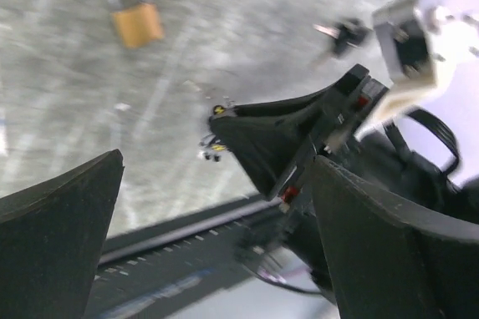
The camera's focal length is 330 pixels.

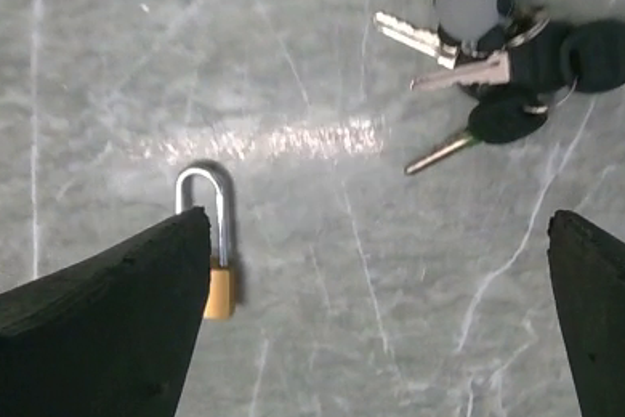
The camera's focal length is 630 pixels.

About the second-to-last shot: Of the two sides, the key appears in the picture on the right.
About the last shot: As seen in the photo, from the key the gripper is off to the left.
